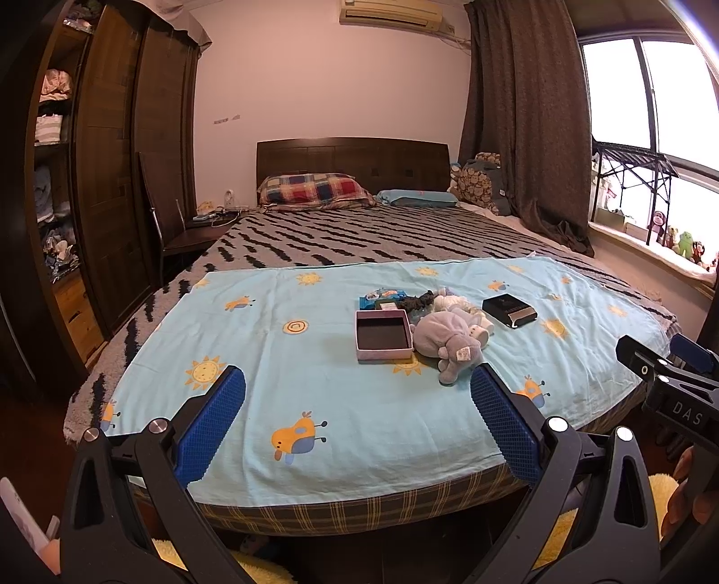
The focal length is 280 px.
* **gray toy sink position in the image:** gray toy sink not found
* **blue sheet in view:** 1
